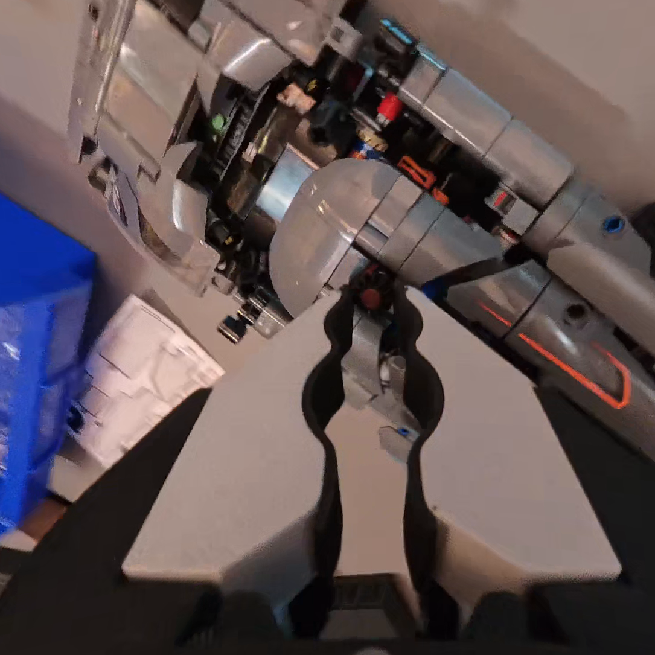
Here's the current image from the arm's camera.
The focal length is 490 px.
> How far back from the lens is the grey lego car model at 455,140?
Close to 14.5 cm.
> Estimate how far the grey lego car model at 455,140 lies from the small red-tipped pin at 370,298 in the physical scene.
It's about 5.4 cm.
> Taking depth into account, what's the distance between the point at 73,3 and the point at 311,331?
My estimate is 20.5 cm.
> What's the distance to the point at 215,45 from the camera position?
I'd estimate 15.6 cm.
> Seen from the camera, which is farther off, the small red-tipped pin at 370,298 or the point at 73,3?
Probably the point at 73,3.
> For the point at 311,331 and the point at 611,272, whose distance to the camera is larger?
The point at 611,272 is further away.
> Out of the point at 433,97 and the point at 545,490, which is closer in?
Pretty sure it's the point at 545,490.
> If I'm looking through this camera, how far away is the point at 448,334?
The point at 448,334 sits about 10.8 cm away.
